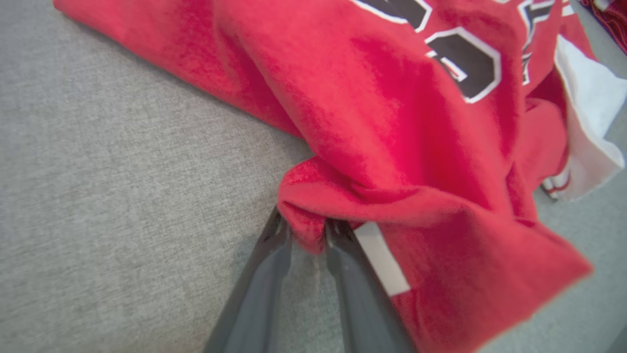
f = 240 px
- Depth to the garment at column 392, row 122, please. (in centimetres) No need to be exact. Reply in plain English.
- The z-distance from the camera to the garment at column 392, row 122 is 9 centimeters.
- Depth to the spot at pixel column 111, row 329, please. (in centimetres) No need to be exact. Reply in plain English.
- The z-distance from the camera to the spot at pixel column 111, row 329 is 8 centimeters.
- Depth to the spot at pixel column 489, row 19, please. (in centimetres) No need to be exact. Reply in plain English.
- The z-distance from the camera to the spot at pixel column 489, row 19 is 10 centimeters.
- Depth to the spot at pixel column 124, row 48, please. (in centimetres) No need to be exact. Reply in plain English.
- The z-distance from the camera to the spot at pixel column 124, row 48 is 12 centimeters.
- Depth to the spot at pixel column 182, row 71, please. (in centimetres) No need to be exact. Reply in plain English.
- The z-distance from the camera to the spot at pixel column 182, row 71 is 10 centimeters.
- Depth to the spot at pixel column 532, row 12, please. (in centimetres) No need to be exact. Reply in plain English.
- The z-distance from the camera to the spot at pixel column 532, row 12 is 10 centimeters.
